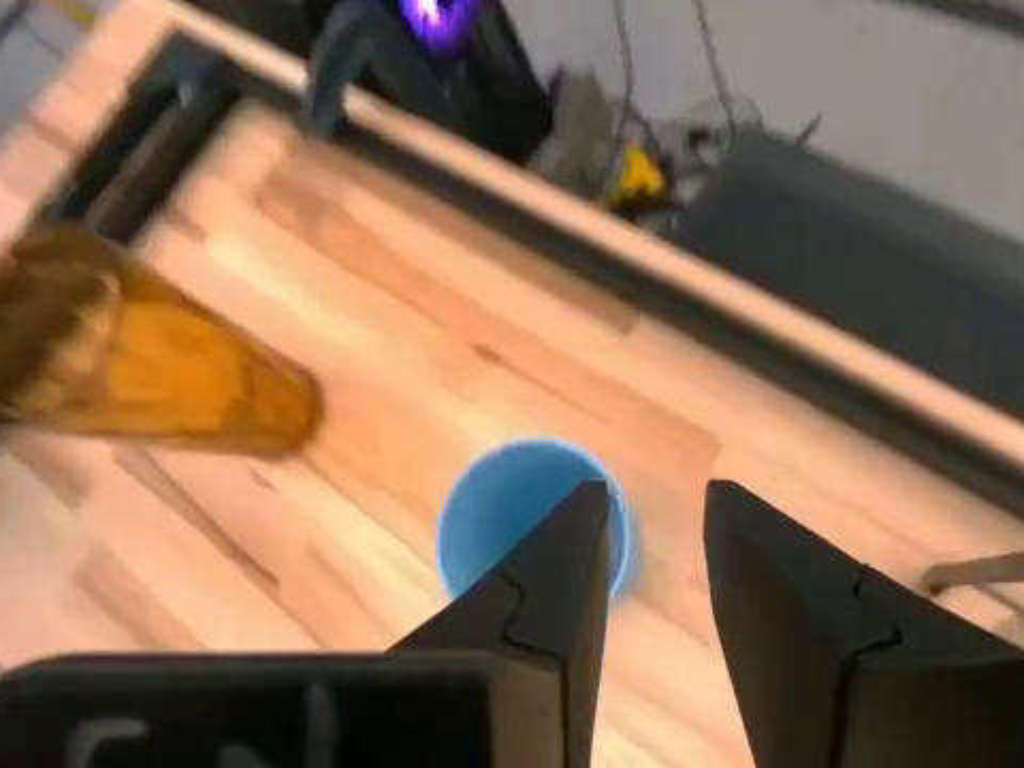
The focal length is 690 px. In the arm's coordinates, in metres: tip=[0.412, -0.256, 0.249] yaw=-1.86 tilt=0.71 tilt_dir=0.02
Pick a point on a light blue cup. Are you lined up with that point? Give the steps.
Light blue cup: pixel (523, 476)
Where the gripper would land if lowered vertically: (752, 576)
Offset right in the picture: about -0.090 m
Offset up in the picture: about 0.038 m
Picture right, in the arm's axes = (cos(yaw), sin(yaw)) = (cos(-1.86), sin(-1.86)) = (-0.285, -0.958)
Picture up, in the arm's axes = (-sin(yaw), cos(yaw)) = (0.958, -0.285)
Move = offset right * picture right + offset up * picture up = -0.090 * (-0.285, -0.958) + 0.038 * (0.958, -0.285) = (0.062, 0.075) m
Target = tip + move = (0.412, -0.256) + (0.062, 0.075) = (0.474, -0.181) m
Length of the move = sqrt(0.062^2 + 0.075^2) = 0.097 m
Lined up (within 0.02 m)? 0.097 >= 0.02, so no
